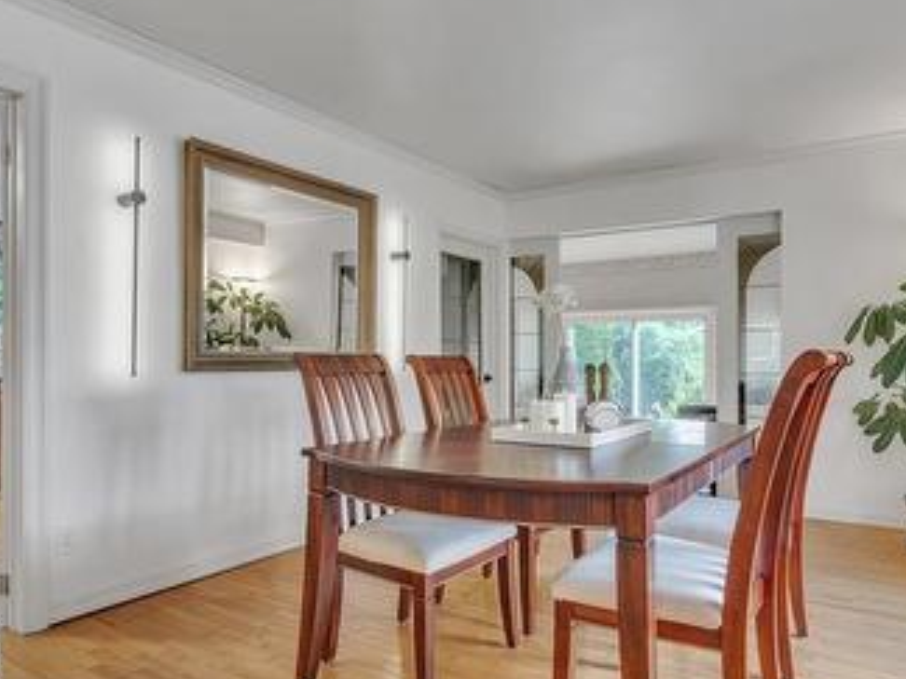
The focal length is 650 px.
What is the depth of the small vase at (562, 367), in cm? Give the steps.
Opposite edges: (564, 343), (559, 395)
True size ≈ 17.8 cm
Size in the image = sqrt((564 - 559)^2 + (395 - 343)^2) = 52 px
Depth = focal length * true size / size in the image = 650 * 17.8 / 52 = 222.5 cm
